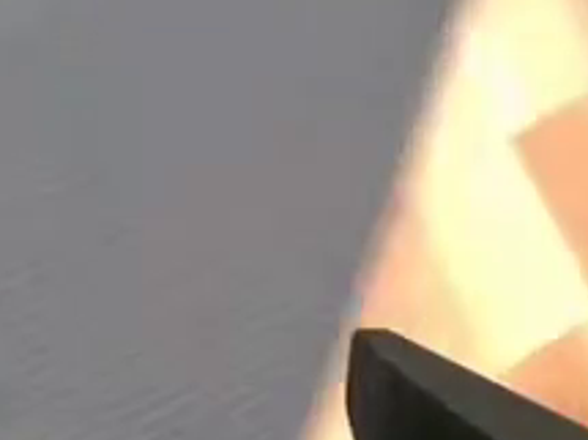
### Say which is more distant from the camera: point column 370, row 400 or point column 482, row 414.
It would be point column 370, row 400.

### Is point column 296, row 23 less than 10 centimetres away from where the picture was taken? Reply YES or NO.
NO

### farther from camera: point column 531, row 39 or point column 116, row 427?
Farther: point column 531, row 39

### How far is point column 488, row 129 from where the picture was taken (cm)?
Close to 25.9 centimetres.

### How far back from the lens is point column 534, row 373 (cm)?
That's 24.9 centimetres.

